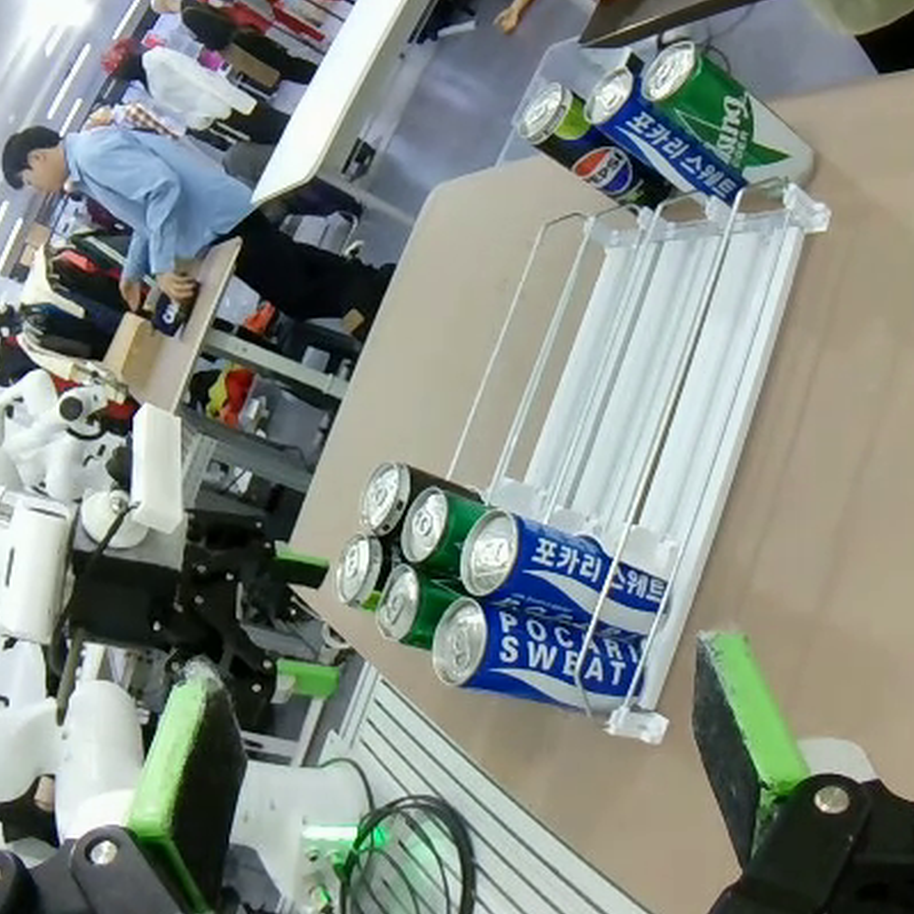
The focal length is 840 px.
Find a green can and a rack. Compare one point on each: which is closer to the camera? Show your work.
Green can: at (443, 518), depth: about 52.8 cm
Rack: at (631, 422), depth: about 62.3 cm
Depths: 52.8 < 62.3
Closer: green can
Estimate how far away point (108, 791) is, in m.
0.724
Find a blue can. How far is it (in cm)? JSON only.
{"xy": [621, 113], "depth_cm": 55.5}
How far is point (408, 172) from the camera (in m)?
3.889
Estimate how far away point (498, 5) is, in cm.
381.9
